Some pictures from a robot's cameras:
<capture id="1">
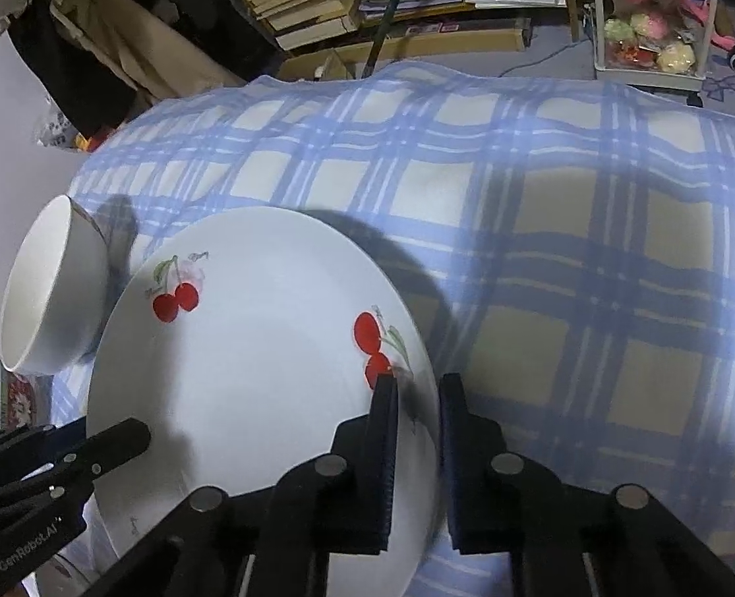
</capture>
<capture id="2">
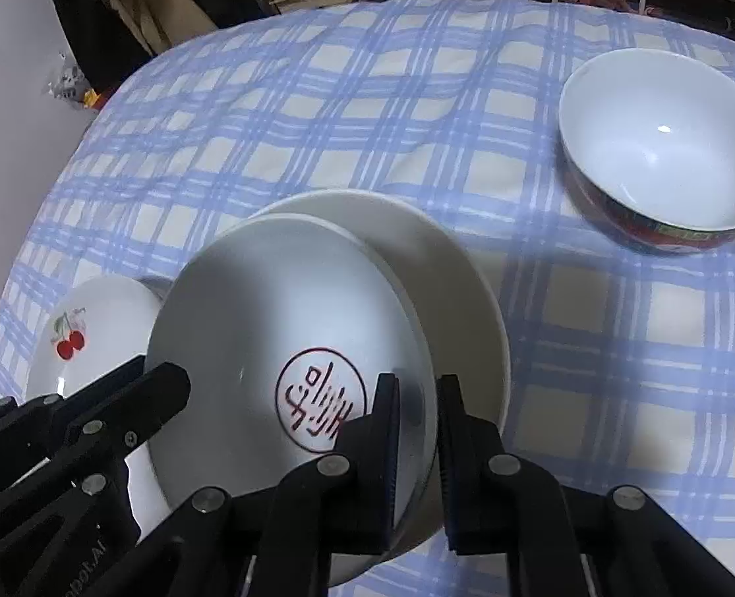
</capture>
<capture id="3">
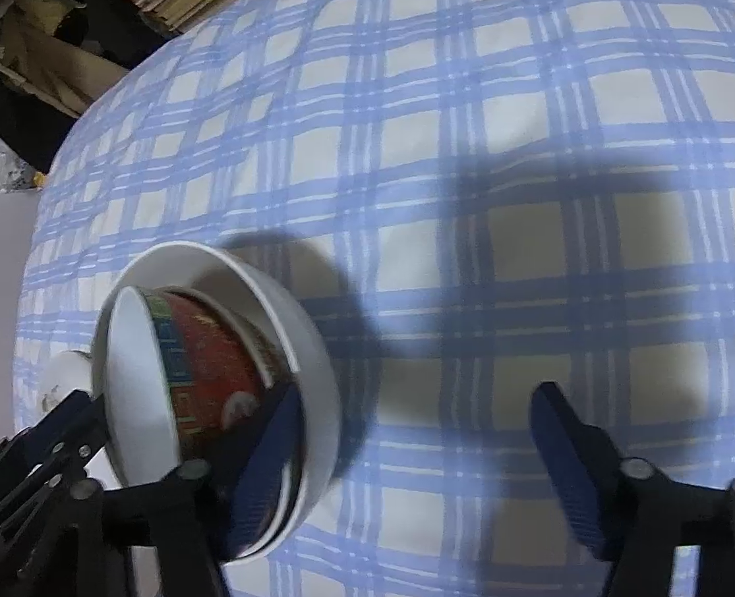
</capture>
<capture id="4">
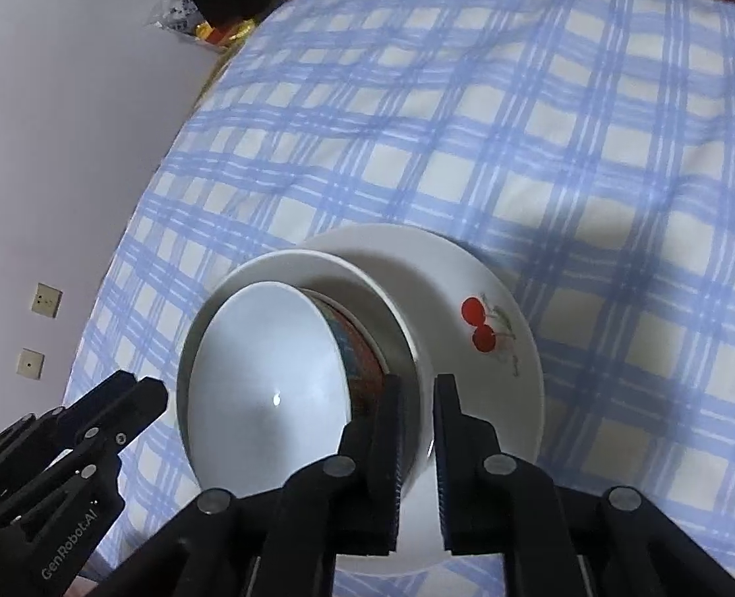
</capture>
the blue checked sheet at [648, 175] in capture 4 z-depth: 0.185 m.
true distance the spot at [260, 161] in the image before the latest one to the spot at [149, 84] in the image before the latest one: 0.241 m.
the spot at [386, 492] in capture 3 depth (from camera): 0.158 m.
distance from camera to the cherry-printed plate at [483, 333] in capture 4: 0.190 m.
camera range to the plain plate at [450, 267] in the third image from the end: 0.141 m.
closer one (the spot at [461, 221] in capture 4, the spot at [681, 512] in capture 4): The spot at [681, 512] in capture 4.
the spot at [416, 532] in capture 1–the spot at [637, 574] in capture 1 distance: 0.072 m.
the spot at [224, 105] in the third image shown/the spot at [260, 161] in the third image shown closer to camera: The spot at [260, 161] in the third image shown.
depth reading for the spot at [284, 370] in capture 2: 0.156 m.
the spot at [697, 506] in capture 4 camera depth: 0.132 m.
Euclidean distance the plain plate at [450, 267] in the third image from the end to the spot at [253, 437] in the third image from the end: 0.101 m.
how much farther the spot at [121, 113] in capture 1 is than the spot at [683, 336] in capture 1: 0.726 m.
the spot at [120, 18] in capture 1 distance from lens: 0.642 m.
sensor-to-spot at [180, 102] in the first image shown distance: 0.374 m.
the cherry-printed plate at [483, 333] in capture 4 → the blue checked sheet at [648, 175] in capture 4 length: 0.136 m.
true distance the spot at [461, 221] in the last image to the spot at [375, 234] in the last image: 0.055 m.
